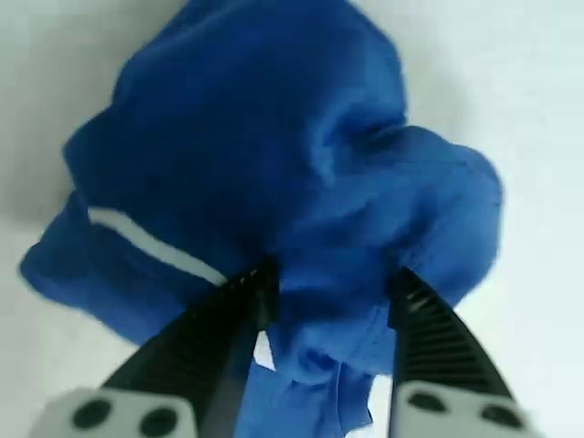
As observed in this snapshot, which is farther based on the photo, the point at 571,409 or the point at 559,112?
the point at 571,409

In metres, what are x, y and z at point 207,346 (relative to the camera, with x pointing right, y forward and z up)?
(-0.022, 0.095, -0.029)

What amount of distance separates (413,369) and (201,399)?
4.4 centimetres

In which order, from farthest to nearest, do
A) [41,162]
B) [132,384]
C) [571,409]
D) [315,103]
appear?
[571,409] > [41,162] > [315,103] > [132,384]

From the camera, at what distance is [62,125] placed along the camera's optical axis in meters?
0.156

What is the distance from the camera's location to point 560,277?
20.8 centimetres

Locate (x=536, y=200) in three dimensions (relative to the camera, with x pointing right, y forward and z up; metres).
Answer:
(0.112, 0.196, 0.009)

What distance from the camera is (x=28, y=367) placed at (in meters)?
0.175

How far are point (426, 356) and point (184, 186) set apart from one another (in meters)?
0.092

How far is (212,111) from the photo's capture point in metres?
0.138

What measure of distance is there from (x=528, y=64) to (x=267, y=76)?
0.397 ft

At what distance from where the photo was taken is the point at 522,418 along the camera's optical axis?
7.2cm

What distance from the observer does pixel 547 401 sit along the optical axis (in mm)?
225

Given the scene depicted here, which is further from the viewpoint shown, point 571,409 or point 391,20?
point 571,409

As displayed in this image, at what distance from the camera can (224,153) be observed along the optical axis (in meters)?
0.138

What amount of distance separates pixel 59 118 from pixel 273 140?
8.5 centimetres

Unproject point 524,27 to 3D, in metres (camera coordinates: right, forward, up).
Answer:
(0.096, 0.176, 0.082)

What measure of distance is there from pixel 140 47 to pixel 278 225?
0.086 m

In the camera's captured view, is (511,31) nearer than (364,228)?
No

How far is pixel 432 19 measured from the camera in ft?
0.555

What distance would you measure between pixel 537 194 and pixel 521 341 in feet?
0.252

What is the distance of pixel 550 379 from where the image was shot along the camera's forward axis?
0.222 m

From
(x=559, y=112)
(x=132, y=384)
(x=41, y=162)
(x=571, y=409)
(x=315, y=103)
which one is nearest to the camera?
(x=132, y=384)
